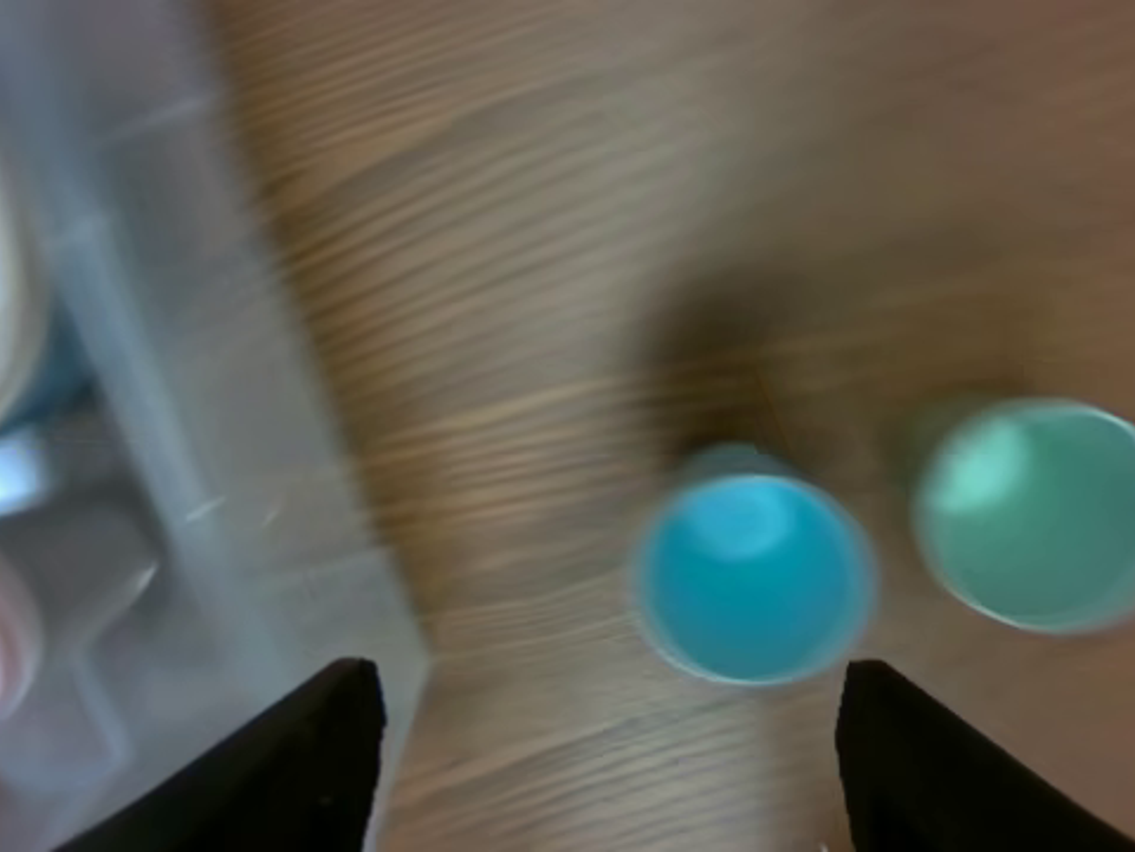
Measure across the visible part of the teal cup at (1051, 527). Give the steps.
True span ~ 7.7 cm
Endpoints: (1051, 401), (1051, 630)
Span in pixels = 630 - 401 = 229 px
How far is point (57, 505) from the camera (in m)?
0.36
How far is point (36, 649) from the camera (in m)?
0.28
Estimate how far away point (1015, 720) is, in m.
0.35
